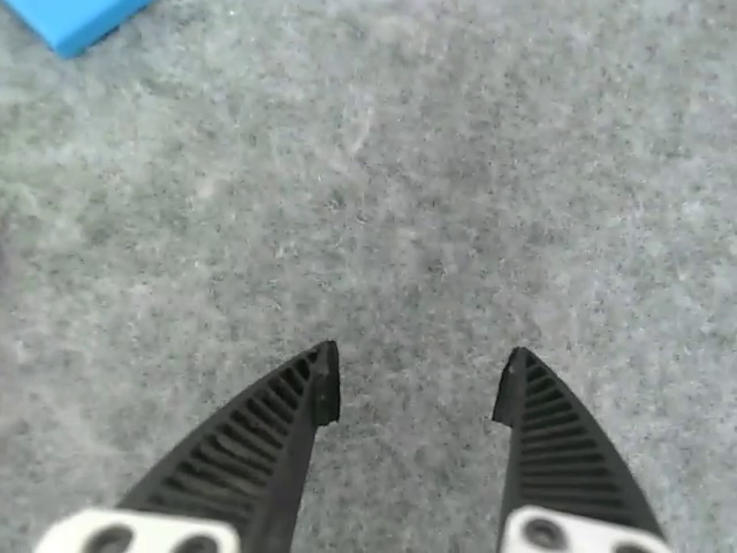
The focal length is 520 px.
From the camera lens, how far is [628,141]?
0.555 ft

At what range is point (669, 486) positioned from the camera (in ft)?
0.487

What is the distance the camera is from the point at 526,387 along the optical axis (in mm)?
112

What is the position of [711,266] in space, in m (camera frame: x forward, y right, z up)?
(0.164, 0.105, 0.003)

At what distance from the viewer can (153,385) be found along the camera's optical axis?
0.450 ft

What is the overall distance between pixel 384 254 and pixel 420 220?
0.015 meters

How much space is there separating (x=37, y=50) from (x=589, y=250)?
0.174m

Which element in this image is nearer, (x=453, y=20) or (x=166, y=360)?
(x=166, y=360)

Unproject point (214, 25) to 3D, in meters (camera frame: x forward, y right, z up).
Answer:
(0.158, -0.050, 0.076)

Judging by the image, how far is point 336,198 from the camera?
0.153 m

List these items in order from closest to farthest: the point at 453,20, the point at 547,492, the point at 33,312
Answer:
the point at 547,492, the point at 33,312, the point at 453,20

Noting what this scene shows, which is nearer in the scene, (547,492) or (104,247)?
(547,492)

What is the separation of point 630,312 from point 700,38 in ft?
0.340

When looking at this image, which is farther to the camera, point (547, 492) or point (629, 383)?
point (629, 383)

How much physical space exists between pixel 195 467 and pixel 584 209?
0.132 metres

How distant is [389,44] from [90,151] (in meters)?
0.094

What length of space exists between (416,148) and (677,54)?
0.100 meters

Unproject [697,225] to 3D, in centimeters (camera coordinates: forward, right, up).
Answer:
(16.7, 10.2, 1.7)

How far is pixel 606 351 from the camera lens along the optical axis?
0.154 m

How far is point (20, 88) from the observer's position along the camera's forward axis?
14.7cm

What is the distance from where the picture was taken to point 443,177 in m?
0.158

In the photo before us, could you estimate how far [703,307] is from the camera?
16.1cm

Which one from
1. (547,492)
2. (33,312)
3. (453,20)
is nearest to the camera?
(547,492)
